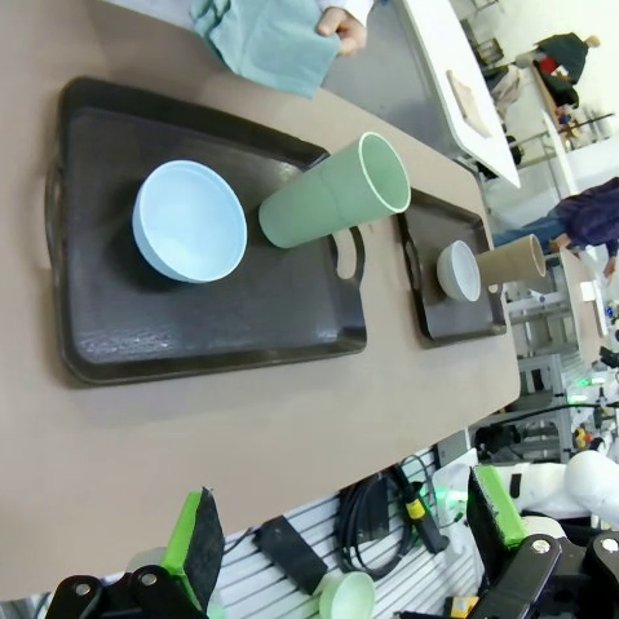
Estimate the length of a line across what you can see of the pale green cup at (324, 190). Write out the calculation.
Real size ≈ 17.6 cm
Endpoints: (259, 212), (402, 166)
Size in pixels = √((402 − 259)² + (212 − 166)²) = 150 px
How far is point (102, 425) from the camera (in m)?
0.377
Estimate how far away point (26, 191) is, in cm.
34.6
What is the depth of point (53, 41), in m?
0.375
